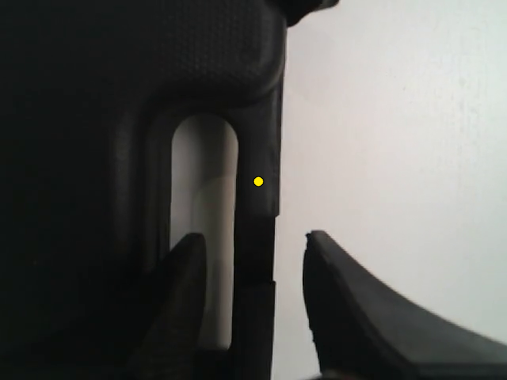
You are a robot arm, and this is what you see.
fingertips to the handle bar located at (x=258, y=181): 3.3 centimetres
